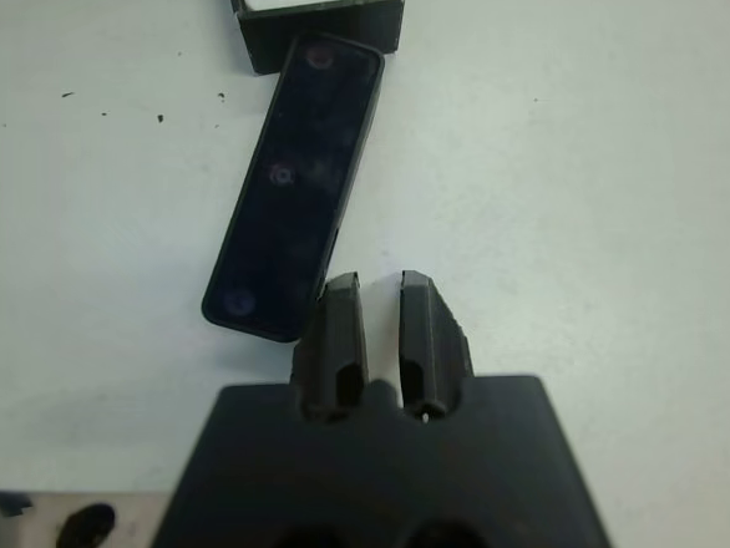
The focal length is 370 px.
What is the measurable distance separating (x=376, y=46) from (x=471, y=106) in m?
0.037

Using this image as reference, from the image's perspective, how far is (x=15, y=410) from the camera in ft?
0.351

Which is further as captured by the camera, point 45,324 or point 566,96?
point 566,96

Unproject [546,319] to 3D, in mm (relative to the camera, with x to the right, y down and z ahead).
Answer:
(60, 15, 118)

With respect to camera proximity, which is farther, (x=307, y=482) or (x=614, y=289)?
(x=614, y=289)

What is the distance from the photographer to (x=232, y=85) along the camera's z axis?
0.129m

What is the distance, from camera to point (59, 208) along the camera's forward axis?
119 mm

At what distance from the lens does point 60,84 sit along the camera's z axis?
127 mm

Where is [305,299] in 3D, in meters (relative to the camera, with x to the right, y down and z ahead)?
(-0.016, 0.007, 0.100)

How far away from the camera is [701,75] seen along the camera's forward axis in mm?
139

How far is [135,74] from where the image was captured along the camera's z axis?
0.421 ft

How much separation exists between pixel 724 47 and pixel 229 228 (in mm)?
204

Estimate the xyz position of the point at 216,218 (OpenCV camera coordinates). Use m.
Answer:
(-0.046, -0.017, 0.120)

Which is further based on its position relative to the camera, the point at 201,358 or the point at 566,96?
the point at 566,96

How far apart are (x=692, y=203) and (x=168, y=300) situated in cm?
18.2

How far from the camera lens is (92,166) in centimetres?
12.2

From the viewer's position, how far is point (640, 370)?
0.117 m

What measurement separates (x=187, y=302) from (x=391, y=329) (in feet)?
0.205

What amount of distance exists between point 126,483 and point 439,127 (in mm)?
146

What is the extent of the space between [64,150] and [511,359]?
0.513 ft

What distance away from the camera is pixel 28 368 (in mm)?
109

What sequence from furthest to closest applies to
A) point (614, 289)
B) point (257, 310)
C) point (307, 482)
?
point (614, 289) → point (257, 310) → point (307, 482)

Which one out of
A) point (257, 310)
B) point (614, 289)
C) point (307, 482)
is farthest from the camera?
point (614, 289)
